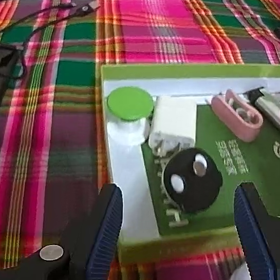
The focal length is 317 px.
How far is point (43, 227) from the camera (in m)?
0.17
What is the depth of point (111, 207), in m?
0.10
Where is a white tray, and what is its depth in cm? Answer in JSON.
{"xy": [125, 167], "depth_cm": 21.5}
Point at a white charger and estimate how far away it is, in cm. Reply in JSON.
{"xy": [174, 123], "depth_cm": 22.6}
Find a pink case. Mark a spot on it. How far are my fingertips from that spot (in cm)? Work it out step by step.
Where the fingertips would meet: pixel (174, 192), depth ≈ 13.1 cm
Pink case: pixel (236, 115), depth ≈ 24.6 cm
Forward = object depth - fingertip depth = 24.6 - 13.1 = 11.5 cm
Right of the fingertips ≈ 4.9 cm
Down from the fingertips ≈ -3.0 cm
Straight-line distance = √(forward² + right² + down²) = √(11.5² + 4.9² + (-3.0)²) = 12.9 cm
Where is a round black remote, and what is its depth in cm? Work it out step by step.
Location: (193, 180)
Edges: (176, 152), (208, 208)
Apparent span = √((208 - 176)² + (208 - 152)²) = 64 px
Actual span ≈ 4.2 cm
Depth = focal length × actual span / apparent span = 317 × 4.2 / 64 = 20.8 cm
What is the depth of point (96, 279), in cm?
7.5
